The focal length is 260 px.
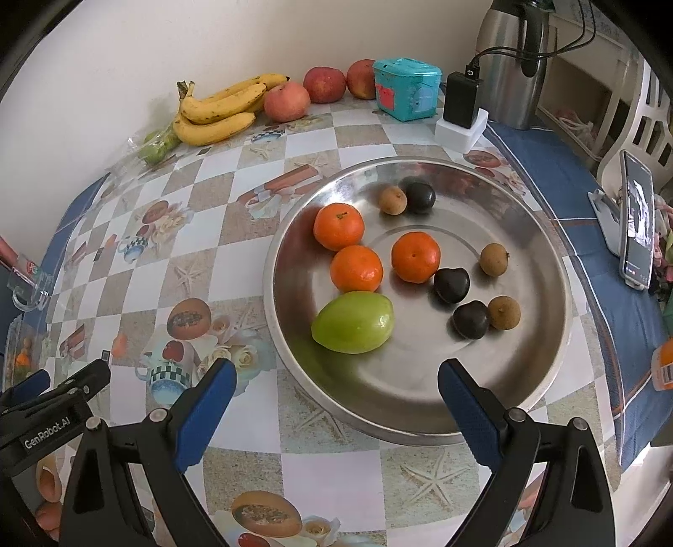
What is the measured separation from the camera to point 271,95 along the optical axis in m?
0.300

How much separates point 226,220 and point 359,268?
16.7 cm

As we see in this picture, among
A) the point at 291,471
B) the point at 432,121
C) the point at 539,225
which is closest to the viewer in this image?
the point at 291,471

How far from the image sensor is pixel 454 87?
201 mm

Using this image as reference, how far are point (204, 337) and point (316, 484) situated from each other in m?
0.145

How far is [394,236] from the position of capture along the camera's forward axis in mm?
215

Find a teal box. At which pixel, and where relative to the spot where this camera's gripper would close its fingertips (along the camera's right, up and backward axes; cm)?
[406,88], offset (9.3, 29.9, -12.5)

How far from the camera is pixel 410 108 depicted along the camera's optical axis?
0.922 feet

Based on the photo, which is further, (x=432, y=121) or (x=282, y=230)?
(x=432, y=121)

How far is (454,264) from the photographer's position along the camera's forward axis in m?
0.196

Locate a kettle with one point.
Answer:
(513, 63)

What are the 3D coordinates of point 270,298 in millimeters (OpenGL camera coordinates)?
(-43, -6, -166)

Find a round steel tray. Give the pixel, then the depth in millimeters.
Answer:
(543, 337), 141 millimeters

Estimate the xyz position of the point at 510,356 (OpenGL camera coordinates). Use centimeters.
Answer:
(12.8, -4.9, -15.2)

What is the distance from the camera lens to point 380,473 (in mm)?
134

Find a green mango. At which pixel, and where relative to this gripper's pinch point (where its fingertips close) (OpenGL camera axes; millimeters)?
(353, 322), offset (10, 17, -23)

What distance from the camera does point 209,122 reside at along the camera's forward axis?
32.4 centimetres

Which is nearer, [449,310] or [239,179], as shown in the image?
[449,310]

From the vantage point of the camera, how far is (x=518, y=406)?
0.114 meters

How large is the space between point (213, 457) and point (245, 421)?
0.138 ft

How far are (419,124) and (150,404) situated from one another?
460 mm
